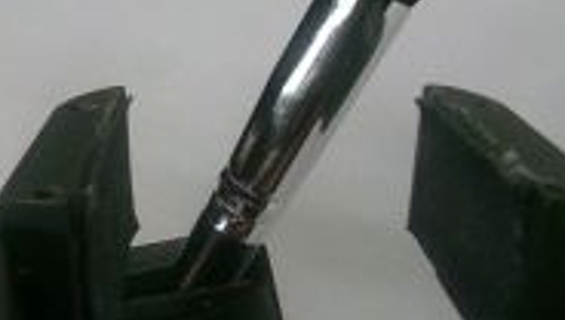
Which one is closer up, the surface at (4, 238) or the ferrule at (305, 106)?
surface at (4, 238)
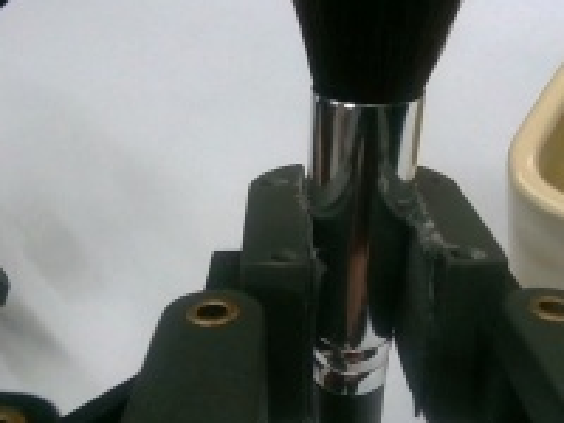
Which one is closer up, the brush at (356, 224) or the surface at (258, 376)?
surface at (258, 376)
